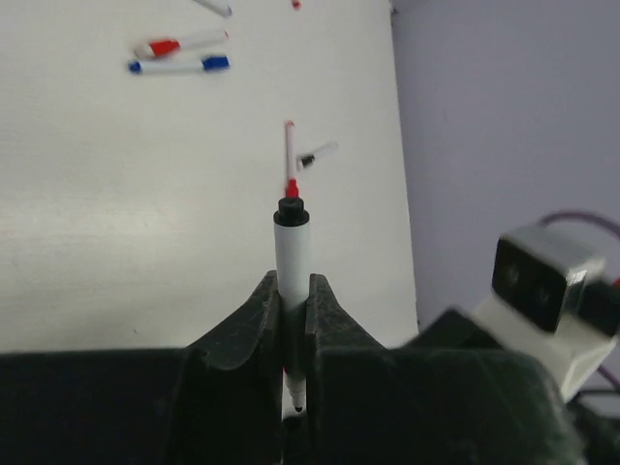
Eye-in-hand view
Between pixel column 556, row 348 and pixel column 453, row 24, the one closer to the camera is pixel column 556, row 348.
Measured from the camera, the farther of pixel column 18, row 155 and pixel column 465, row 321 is pixel column 18, row 155.
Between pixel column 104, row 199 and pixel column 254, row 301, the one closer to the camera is pixel column 254, row 301.
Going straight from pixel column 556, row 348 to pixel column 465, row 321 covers 42 mm.
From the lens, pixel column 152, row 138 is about 299 mm away.
